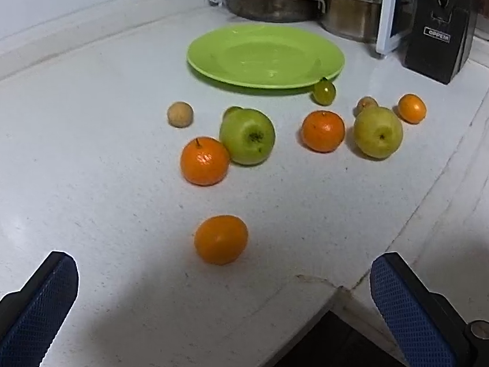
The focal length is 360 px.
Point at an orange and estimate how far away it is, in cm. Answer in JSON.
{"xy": [220, 240], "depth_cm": 23.3}
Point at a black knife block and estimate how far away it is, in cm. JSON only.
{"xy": [447, 13], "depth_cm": 40.9}
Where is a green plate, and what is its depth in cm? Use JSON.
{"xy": [271, 57], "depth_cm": 50.4}
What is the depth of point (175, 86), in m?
0.447
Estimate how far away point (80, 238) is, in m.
0.263
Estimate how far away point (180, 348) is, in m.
0.196
